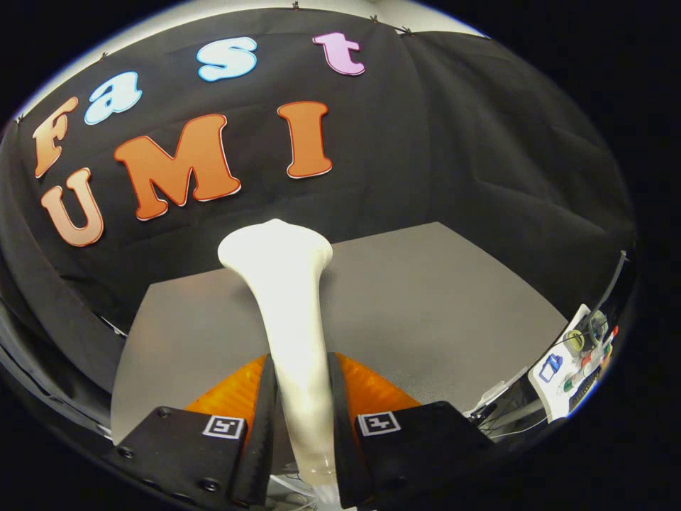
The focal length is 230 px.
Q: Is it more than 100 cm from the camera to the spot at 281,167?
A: no
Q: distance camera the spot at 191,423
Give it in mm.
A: ~48 mm
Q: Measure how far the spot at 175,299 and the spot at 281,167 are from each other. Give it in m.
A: ~0.665 m
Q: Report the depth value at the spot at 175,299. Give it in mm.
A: ~239 mm
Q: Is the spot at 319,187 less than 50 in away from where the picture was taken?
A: yes
